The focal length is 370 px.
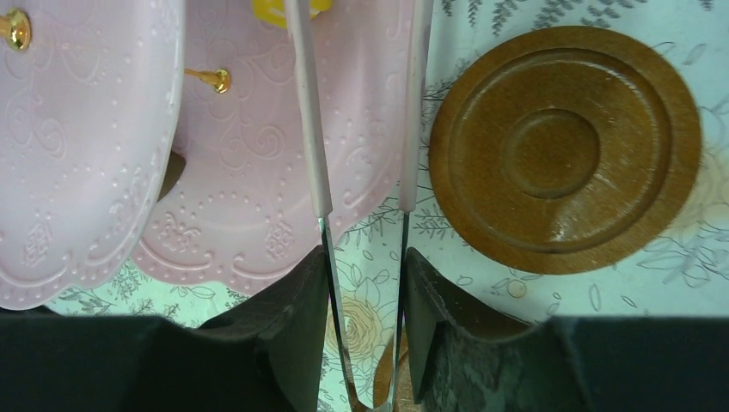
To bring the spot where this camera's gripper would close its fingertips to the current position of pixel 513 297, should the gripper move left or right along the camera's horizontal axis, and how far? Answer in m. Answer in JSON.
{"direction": "right", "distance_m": 0.074}

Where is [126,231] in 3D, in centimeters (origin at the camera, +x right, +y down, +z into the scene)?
(-7.6, 0.7, 11.6)

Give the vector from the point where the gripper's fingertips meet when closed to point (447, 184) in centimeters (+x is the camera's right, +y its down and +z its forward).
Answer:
(3.9, -3.1, 3.2)

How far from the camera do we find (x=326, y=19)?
0.201 meters

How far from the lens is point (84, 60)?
12.0 cm

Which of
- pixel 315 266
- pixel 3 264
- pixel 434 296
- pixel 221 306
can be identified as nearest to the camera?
pixel 434 296

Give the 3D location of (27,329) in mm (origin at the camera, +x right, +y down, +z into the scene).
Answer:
(-31, 11, 34)

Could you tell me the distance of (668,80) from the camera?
14.6 centimetres

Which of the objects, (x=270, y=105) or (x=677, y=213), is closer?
(x=677, y=213)

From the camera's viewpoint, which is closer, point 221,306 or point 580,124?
point 580,124

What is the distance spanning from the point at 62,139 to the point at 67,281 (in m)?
0.051

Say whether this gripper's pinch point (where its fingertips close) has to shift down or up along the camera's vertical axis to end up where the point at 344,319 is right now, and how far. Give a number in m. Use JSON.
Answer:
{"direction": "down", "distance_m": 0.047}

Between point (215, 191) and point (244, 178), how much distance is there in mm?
25

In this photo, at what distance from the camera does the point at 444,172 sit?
181 millimetres

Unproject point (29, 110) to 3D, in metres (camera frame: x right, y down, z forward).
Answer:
(-0.127, -0.038, 0.138)

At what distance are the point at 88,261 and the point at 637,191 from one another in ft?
0.698

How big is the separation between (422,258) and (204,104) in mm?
185

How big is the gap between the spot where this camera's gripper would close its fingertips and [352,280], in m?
0.071

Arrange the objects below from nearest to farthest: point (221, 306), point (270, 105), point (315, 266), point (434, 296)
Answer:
1. point (434, 296)
2. point (315, 266)
3. point (270, 105)
4. point (221, 306)

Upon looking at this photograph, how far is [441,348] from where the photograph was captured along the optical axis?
65mm

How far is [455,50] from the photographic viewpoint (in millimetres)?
183

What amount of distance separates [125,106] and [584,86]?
0.175m

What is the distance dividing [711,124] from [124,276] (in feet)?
1.196

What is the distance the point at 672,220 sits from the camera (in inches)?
5.96

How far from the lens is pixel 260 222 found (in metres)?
0.229

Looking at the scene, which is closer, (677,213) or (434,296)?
(434,296)

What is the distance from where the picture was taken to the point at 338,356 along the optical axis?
0.736 feet
